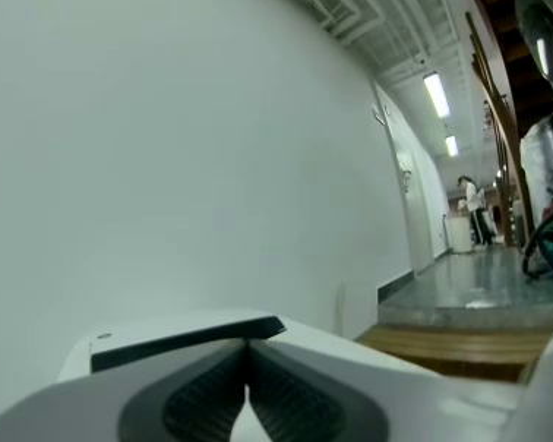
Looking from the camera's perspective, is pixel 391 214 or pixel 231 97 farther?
pixel 391 214

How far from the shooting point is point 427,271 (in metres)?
2.181

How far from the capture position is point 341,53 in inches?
69.29

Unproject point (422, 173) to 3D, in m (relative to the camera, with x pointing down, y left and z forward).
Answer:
(-0.706, -2.163, 3.038)

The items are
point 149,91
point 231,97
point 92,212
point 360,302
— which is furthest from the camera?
point 360,302

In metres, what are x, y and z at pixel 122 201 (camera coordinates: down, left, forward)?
(-0.046, 0.331, 0.406)

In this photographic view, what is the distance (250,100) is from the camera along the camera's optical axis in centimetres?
76.6

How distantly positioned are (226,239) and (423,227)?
2650mm

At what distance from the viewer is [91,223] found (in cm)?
35.4

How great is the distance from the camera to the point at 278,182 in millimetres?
776

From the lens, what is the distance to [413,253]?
1.919 meters

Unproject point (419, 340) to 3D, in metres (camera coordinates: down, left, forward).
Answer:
(0.549, -0.692, 0.900)

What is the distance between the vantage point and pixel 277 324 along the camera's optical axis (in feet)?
1.210

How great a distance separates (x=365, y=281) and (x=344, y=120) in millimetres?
968

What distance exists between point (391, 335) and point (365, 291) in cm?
26.6

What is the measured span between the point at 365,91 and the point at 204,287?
2.223 m

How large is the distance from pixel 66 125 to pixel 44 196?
0.173 meters

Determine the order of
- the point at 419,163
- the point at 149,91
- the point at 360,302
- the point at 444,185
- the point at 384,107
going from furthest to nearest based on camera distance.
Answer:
the point at 444,185
the point at 419,163
the point at 384,107
the point at 360,302
the point at 149,91

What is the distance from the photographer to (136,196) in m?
0.431

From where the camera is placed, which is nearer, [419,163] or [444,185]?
[419,163]

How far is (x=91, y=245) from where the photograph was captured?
1.136ft

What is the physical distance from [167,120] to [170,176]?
16.3 centimetres

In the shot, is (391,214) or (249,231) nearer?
(249,231)
